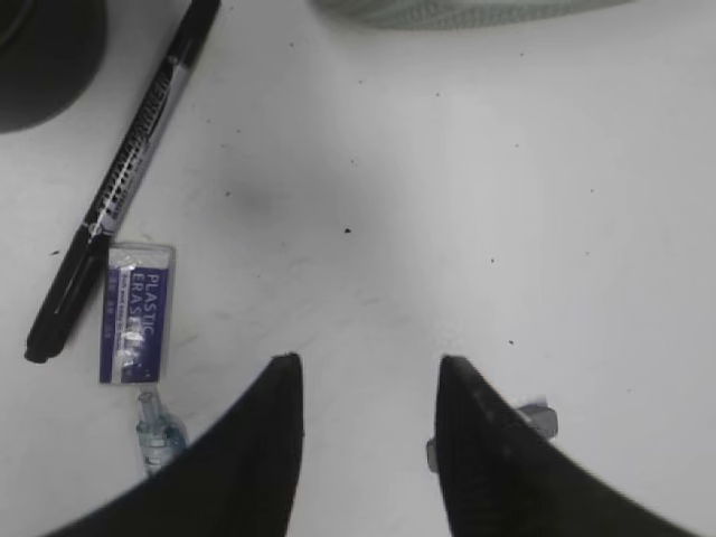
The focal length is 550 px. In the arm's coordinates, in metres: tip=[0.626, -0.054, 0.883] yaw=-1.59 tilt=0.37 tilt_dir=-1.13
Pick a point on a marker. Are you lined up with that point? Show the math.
Marker: at (129, 178)
Where the gripper would land: (277, 281)
Error right in the picture ≈ -0.051 m
Error up in the picture ≈ 0.043 m
Picture right, in the arm's axes = (cos(yaw), sin(yaw)) = (cos(-1.59), sin(-1.59)) = (-0.019, -1.000)
Picture up, in the arm's axes = (-sin(yaw), cos(yaw)) = (1.000, -0.019)
Move = error right × picture right + error up × picture up = -0.051 × (-0.019, -1.000) + 0.043 × (1.000, -0.019) = (0.044, 0.050) m
Goal = tip + move = (0.626, -0.054) + (0.044, 0.050) = (0.670, -0.004) m
Length of the move = √(0.044² + 0.050²) = 0.067 m
Lined up (within 0.02 m)? 0.067 ≥ 0.02, so no
